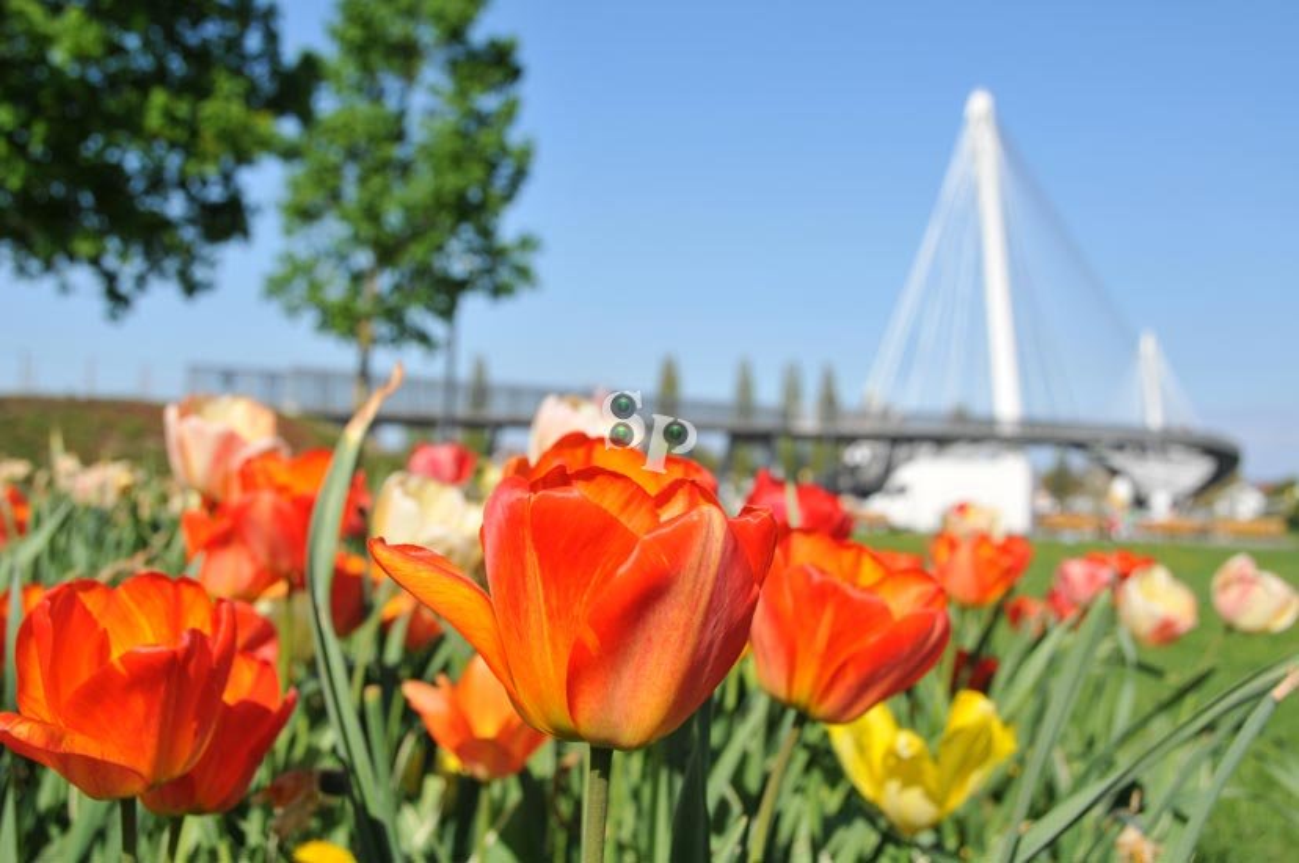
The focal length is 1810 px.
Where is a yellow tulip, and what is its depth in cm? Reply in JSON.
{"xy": [913, 764], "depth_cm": 64.4}
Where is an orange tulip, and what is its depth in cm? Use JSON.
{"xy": [603, 600], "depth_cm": 44.3}
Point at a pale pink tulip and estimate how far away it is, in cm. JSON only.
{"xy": [215, 440], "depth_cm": 78.6}
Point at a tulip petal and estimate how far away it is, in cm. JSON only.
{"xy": [549, 579], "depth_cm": 44.7}
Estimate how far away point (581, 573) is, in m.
0.447
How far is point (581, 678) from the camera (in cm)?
44.9
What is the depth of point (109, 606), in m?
0.509
